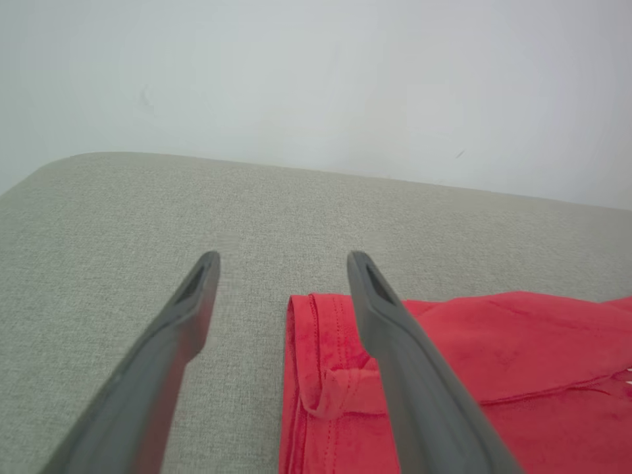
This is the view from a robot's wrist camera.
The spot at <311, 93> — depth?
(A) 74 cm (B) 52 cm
B

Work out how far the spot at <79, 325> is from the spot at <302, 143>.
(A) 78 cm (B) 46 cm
B

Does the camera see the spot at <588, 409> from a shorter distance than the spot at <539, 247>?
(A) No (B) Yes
B

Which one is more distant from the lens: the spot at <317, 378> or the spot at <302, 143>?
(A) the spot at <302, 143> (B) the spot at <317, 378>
A

